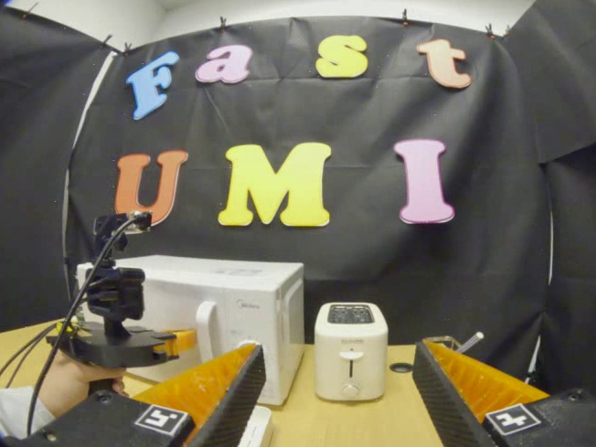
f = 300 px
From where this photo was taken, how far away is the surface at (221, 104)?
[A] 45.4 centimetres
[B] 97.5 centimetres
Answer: [B] 97.5 centimetres
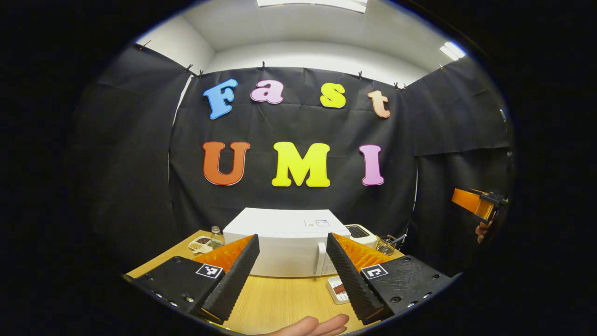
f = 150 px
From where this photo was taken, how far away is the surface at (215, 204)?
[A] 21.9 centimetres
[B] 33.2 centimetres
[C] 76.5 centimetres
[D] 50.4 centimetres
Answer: [C] 76.5 centimetres
